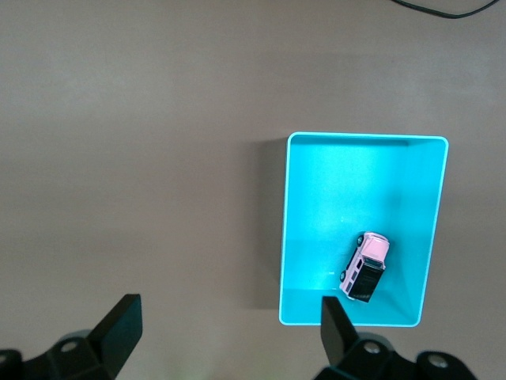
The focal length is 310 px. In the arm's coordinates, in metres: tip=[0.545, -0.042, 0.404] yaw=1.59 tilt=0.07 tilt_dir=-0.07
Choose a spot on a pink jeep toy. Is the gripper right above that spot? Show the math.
Pink jeep toy: pixel (360, 276)
Going straight down, the gripper lands at: (248, 185)
Error right in the image ≈ 0.191 m
Error up in the image ≈ -0.153 m
Image right, in the arm's axes = (cos(yaw), sin(yaw)) = (cos(1.59), sin(1.59)) = (-0.019, 1.000)
Image up, in the arm's axes = (-sin(yaw), cos(yaw)) = (-1.000, -0.019)
Move = error right × image right + error up × image up = 0.191 × (-0.019, 1.000) + (-0.153) × (-1.000, -0.019) = (0.149, 0.194) m
New position = tip + move = (0.545, -0.042) + (0.149, 0.194) = (0.694, 0.152) m
Length of the move = √(0.149² + 0.194²) = 0.245 m
Lined up (within 0.02 m)? 0.245 ≥ 0.02, so no
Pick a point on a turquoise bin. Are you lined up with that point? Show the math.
Turquoise bin: pixel (352, 184)
Going straight down, the gripper lands at: (248, 185)
Error right in the image ≈ 0.183 m
Error up in the image ≈ -0.001 m
Image right, in the arm's axes = (cos(yaw), sin(yaw)) = (cos(1.59), sin(1.59)) = (-0.019, 1.000)
Image up, in the arm's axes = (-sin(yaw), cos(yaw)) = (-1.000, -0.019)
Move = error right × image right + error up × image up = 0.183 × (-0.019, 1.000) + (-0.001) × (-1.000, -0.019) = (-0.002, 0.183) m
New position = tip + move = (0.545, -0.042) + (-0.002, 0.183) = (0.543, 0.141) m
Length of the move = √((-0.002)² + 0.183²) = 0.183 m
Lined up (within 0.02 m)? 0.183 ≥ 0.02, so no
